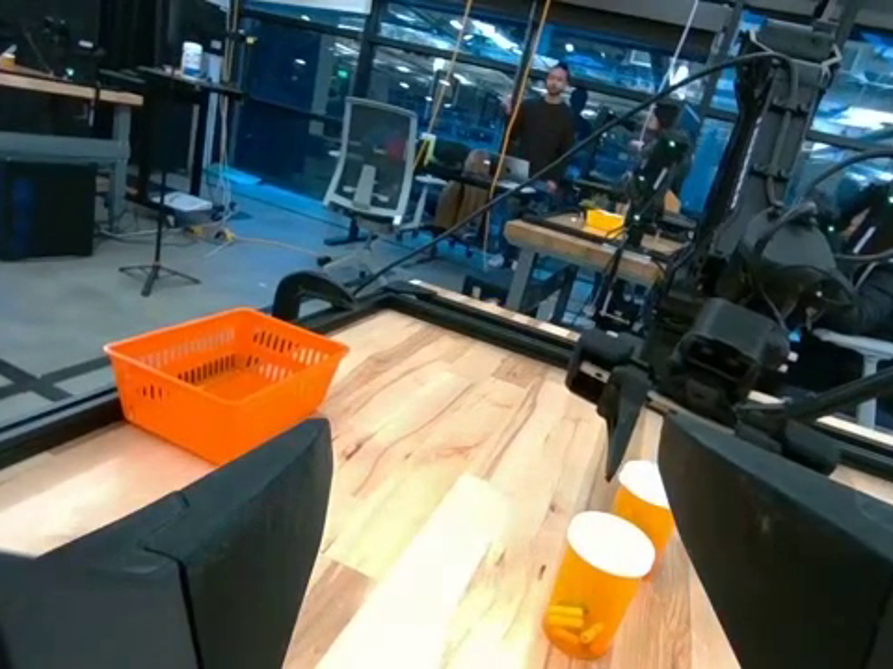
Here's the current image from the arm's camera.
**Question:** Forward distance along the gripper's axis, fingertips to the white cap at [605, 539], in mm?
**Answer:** 165

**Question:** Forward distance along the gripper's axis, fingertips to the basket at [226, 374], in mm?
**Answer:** 370

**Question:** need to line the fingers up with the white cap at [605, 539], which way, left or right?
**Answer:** right

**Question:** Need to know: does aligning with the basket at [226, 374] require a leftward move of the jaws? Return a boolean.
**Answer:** true

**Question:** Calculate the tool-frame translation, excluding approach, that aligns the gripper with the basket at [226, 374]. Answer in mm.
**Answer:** left 198 / down 145

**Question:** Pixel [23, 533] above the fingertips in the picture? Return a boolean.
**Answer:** false

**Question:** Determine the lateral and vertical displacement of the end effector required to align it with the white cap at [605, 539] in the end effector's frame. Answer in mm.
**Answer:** right 72 / down 151

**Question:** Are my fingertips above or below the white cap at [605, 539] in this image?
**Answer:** above

